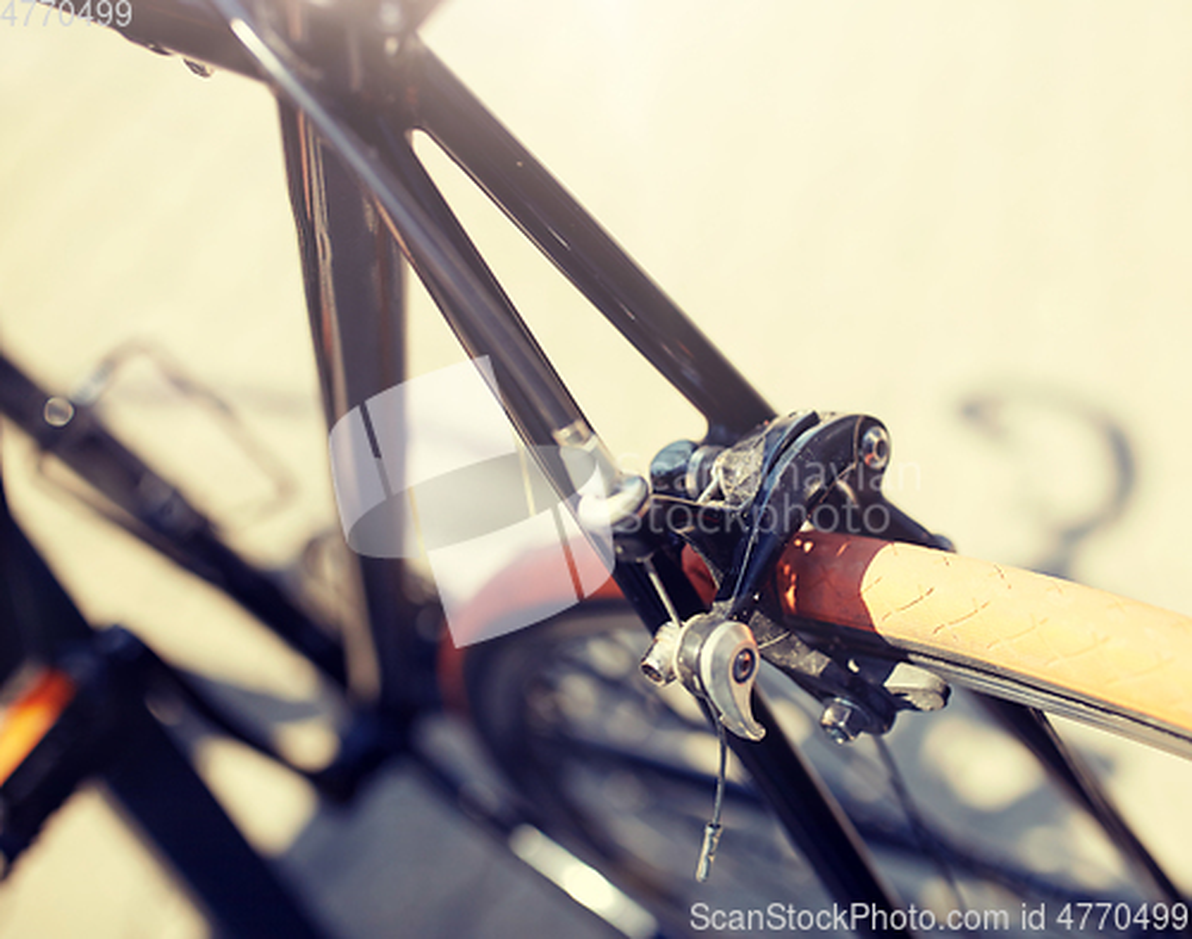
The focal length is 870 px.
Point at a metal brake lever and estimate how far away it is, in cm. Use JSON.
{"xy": [721, 670], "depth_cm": 22.6}
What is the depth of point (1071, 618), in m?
0.23
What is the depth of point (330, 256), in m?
0.32
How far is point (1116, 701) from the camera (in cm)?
23.1
